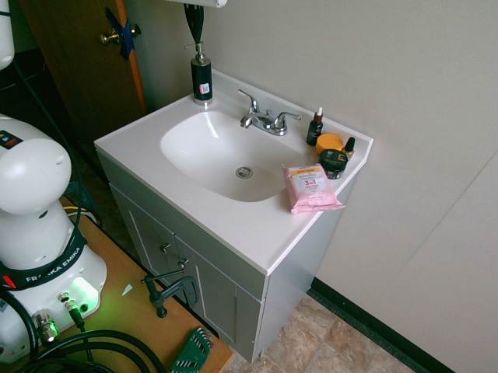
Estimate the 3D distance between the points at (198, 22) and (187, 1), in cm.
5.6
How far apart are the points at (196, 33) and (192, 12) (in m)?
0.052
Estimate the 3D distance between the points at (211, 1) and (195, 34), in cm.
11.2
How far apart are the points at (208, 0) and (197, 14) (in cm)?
6.2
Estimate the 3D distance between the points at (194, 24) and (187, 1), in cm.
5.7
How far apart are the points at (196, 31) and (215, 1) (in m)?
0.112
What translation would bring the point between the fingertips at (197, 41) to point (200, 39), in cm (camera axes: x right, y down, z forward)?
1.0, -0.5, -0.3
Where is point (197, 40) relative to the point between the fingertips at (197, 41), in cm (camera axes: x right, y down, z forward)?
0.2, 0.2, -1.3
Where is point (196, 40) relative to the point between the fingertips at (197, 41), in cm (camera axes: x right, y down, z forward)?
0.0, 0.3, -1.5
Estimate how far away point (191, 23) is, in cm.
84.7
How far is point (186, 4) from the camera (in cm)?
82.1
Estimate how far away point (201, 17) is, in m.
0.837
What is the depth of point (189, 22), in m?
0.847
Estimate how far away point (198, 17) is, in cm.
82.7
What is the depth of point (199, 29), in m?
0.855
